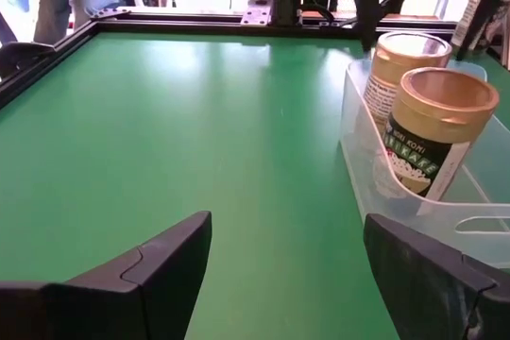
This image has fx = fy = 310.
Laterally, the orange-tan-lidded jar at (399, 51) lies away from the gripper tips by 9.3 centimeters to the right.
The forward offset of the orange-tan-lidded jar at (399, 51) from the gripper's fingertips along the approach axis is 14.8 centimeters.
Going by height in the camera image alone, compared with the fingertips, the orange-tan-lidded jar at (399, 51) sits higher.
